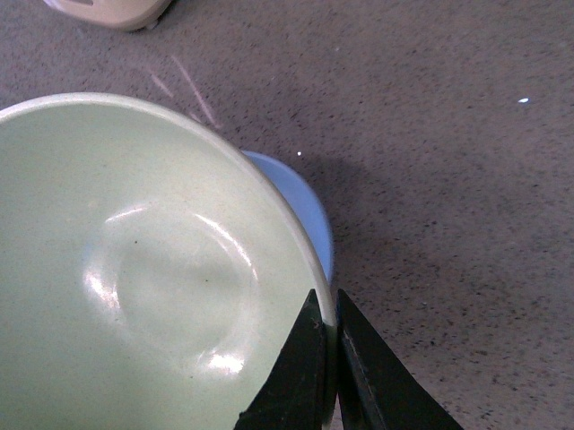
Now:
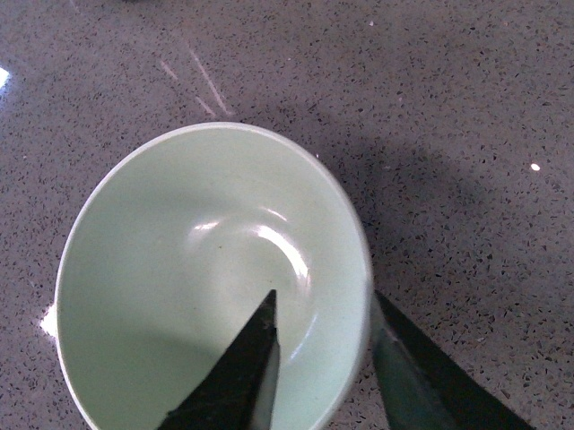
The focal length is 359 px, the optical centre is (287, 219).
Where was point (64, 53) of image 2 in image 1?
[79, 78]
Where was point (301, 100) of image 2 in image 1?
[284, 111]
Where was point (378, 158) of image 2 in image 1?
[347, 153]
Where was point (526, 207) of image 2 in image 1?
[458, 184]
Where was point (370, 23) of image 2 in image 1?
[336, 49]
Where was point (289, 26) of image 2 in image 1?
[271, 52]
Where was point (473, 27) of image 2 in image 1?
[414, 50]
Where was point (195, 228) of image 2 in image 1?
moved
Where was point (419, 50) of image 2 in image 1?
[374, 69]
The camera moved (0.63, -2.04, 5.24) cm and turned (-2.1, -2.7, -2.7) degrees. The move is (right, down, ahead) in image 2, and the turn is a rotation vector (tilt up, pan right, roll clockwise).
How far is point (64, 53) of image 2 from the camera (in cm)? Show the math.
Match in image 1: (79, 78)
Lens distortion: small
With the camera's turn undone = (79, 78) rotated by (2.1, 2.7, 2.7) degrees = (105, 57)
Parallax in x = 105 − 64 = 41 px
Pixels from centre = 105 − 287 = -182 px
Depth = (focal length × move right − pixels from centre × move ahead) ÷ parallax = (359 × 0.63 − (-182) × 5.24) ÷ 41 = (226.17 − (-953.68)) ÷ 41 = 1179.85 ÷ 41 = 28.8 cm
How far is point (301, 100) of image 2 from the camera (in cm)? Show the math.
Match in image 1: (284, 111)
Lens distortion: small
With the camera's turn undone = (284, 111) rotated by (2.1, 2.7, 2.7) degrees = (306, 97)
Parallax in x = 306 − 301 = 5 px, too small to triangulate
Depth by eye ≈ 22.4 cm
